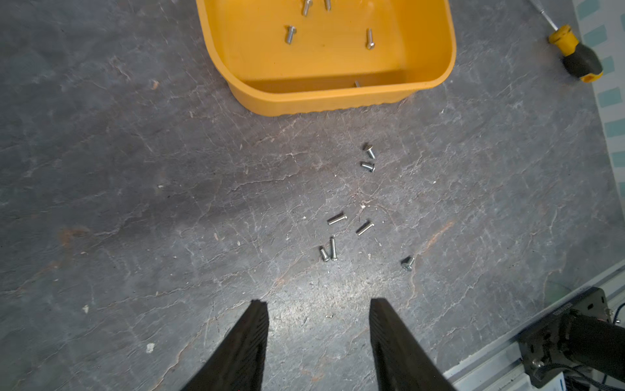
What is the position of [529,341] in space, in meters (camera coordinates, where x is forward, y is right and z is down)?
(0.302, 0.298, 0.198)

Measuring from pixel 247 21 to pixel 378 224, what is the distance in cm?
25.5

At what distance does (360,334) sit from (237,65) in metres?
0.301

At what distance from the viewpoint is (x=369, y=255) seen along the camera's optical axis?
25.4 cm

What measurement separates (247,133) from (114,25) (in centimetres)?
14.6

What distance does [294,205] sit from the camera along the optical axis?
23.3 cm

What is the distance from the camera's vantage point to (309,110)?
0.742 feet

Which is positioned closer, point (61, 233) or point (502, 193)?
point (61, 233)

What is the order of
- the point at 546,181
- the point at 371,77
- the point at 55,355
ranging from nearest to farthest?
the point at 55,355 → the point at 371,77 → the point at 546,181

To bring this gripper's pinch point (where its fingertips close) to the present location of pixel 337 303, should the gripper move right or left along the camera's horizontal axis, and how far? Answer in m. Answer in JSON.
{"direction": "right", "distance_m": 0.024}

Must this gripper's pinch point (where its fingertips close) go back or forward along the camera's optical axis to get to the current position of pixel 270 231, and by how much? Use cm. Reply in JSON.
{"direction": "forward", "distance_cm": 12.9}

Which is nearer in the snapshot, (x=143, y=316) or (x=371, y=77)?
(x=143, y=316)

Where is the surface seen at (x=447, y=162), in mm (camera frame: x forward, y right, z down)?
(298, 181, -34)

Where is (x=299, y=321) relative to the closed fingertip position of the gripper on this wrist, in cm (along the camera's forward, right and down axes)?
(13.0, -1.6, 7.6)

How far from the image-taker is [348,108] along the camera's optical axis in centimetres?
26.1

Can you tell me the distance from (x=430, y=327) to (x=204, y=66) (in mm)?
377

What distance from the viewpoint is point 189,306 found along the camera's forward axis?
7.83 inches

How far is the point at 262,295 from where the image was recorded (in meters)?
0.217

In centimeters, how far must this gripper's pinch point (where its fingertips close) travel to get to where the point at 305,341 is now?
16.2

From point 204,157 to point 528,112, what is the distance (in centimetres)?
48.6

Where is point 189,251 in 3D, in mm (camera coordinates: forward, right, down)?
(202, -117, 54)

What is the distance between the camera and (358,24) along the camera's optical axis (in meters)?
0.270

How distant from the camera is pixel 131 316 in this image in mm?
186

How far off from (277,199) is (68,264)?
0.579 ft

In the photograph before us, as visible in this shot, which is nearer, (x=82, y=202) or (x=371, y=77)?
(x=82, y=202)

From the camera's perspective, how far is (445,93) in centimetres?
30.7

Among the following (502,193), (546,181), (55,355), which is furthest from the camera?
(546,181)
